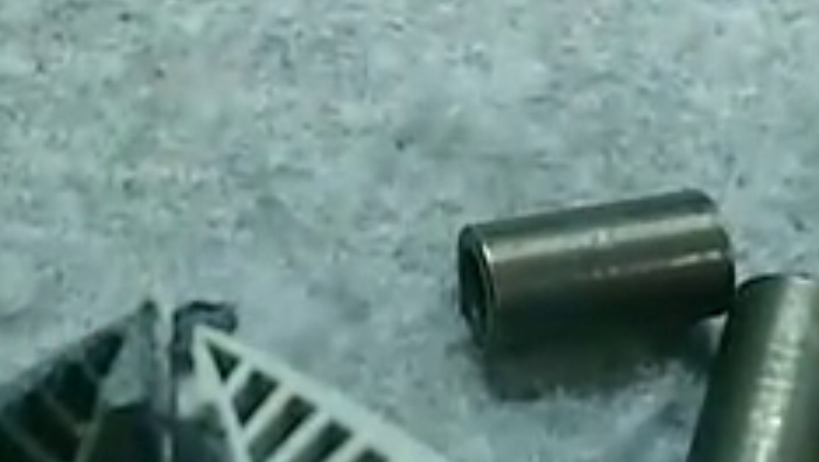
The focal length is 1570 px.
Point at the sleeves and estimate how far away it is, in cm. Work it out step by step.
Position in the image: (593, 267)
Endpoints: (458, 294), (731, 248)
Size in the image = √((731 − 458)² + (294 − 248)²) = 277 px
Actual size ≈ 3.7 cm
Depth = focal length × actual size ÷ size in the image = 1570 × 3.7 ÷ 277 = 21.0 cm
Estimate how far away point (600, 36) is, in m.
0.254
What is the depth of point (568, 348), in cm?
22.0
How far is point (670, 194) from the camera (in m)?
0.221
